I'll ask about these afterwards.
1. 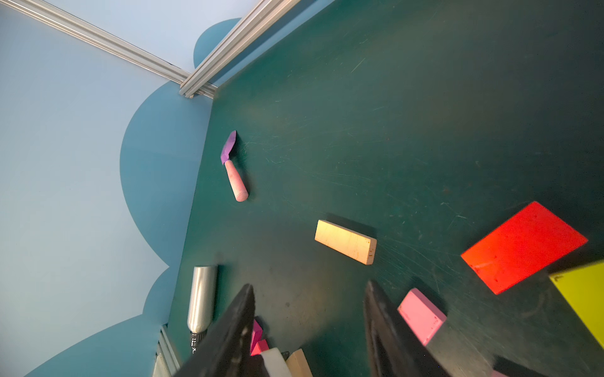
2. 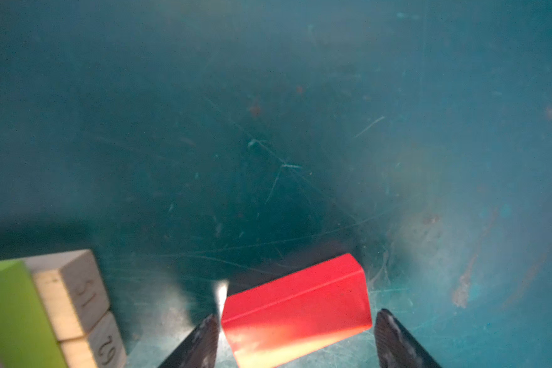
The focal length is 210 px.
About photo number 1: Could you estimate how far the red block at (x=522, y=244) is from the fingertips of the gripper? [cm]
15.5 centimeters

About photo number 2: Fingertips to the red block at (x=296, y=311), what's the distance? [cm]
1.4 centimeters

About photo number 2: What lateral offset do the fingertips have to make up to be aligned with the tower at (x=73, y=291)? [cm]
left by 7.6 centimeters

